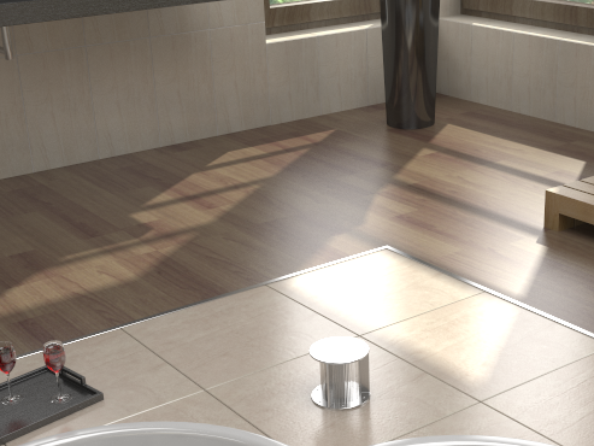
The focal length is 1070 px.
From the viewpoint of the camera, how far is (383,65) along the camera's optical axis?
5163 millimetres

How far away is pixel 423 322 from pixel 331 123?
238cm

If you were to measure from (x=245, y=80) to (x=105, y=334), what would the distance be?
2326 mm

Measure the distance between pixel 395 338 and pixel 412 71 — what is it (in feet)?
7.61

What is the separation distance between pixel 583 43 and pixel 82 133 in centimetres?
231

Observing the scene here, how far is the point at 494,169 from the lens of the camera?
4483 mm

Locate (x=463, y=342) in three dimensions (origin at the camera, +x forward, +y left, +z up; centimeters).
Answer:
(294, -46, -33)

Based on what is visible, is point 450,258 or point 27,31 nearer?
point 450,258

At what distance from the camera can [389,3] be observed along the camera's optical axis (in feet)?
16.3

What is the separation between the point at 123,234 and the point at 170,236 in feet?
0.59

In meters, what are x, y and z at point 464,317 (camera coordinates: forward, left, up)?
(3.10, -0.49, -0.28)

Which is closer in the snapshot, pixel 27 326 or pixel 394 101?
pixel 27 326

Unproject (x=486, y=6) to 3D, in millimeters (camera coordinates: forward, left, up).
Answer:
(5645, -998, 1138)

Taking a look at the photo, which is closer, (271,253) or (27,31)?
(271,253)

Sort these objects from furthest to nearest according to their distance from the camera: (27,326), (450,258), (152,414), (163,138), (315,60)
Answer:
(315,60) > (163,138) > (450,258) > (27,326) > (152,414)

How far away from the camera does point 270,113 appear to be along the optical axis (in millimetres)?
5320

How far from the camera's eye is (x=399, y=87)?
5.10 m

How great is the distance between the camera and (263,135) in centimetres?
515

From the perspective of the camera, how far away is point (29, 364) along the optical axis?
2.95 meters

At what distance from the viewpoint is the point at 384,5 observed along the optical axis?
5.01 m

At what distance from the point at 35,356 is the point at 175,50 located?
2.26 m

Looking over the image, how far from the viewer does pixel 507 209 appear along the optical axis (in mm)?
3995

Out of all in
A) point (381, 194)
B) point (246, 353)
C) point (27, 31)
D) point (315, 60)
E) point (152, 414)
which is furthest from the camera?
point (315, 60)
